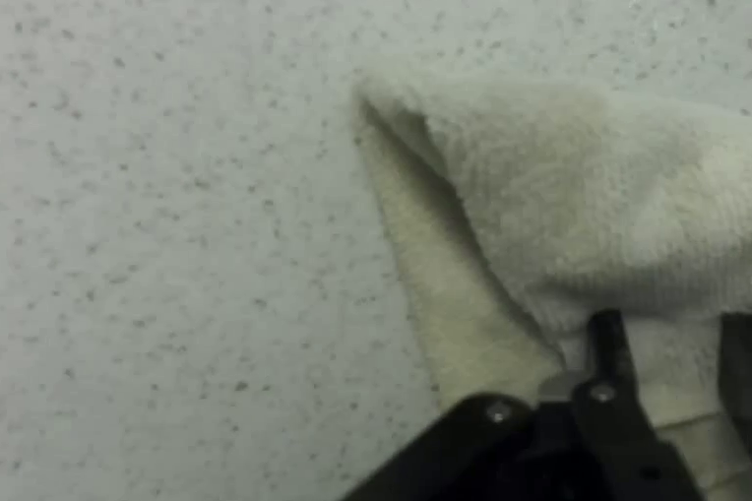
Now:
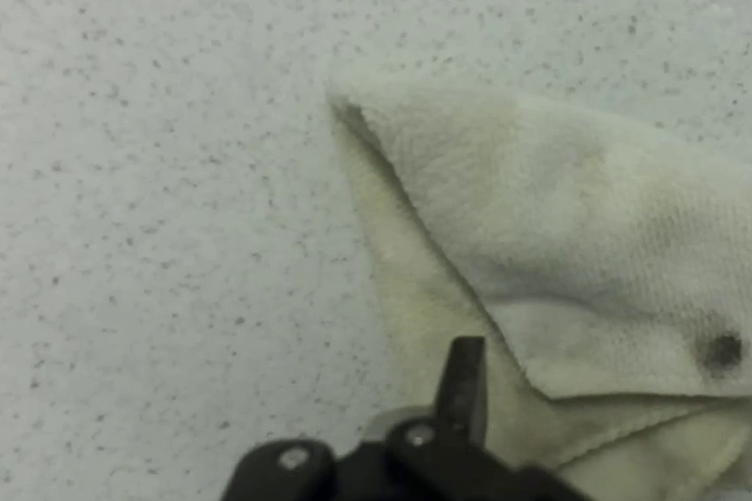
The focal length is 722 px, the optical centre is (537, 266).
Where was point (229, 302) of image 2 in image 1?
[228, 364]
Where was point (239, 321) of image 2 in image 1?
[241, 387]
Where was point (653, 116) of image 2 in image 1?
[736, 104]
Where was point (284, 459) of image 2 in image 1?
on the gripper
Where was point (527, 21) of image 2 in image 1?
out of view
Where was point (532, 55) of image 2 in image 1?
[595, 35]
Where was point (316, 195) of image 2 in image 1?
[336, 221]
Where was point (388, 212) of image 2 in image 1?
[433, 236]
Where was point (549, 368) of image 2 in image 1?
hidden
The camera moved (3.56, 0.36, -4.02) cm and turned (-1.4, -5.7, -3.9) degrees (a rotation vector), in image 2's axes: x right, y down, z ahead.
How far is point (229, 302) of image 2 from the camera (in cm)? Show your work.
In image 1: (228, 364)
Lens distortion: small
Corrected for the turn = (228, 364) rotated by (1.4, 5.7, 3.9) degrees = (305, 325)
Disparity in x = 305 - 229 = 76 px
Pixels from centre = 305 - 537 = -232 px
Depth = (focal length · move right - pixels from centre · move ahead) / disparity = (722 · 3.56 - (-232) · (-4.02)) / 76 = (2570.32 - 932.64) / 76 = 1637.68 / 76 = 21.5 cm
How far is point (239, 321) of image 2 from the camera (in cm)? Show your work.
In image 1: (241, 387)
Lens distortion: small
Corrected for the turn = (241, 387) rotated by (1.4, 5.7, 3.9) degrees = (316, 348)
Disparity in x = 316 - 239 = 77 px
Pixels from centre = 316 - 537 = -221 px
Depth = (focal length · move right - pixels from centre · move ahead) / disparity = (722 · 3.56 - (-221) · (-4.02)) / 77 = (2570.32 - 888.42) / 77 = 1681.9 / 77 = 21.8 cm
